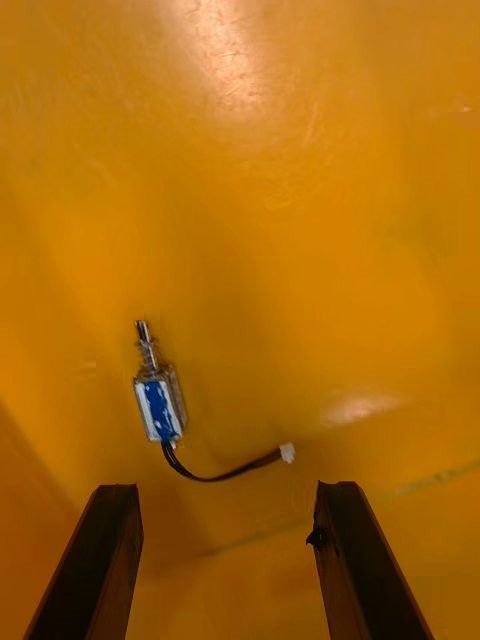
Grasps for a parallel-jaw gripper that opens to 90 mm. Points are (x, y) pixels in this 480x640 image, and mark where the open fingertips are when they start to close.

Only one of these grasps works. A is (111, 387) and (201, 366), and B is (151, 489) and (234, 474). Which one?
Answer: A

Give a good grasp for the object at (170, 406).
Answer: [[122, 414], [208, 395]]

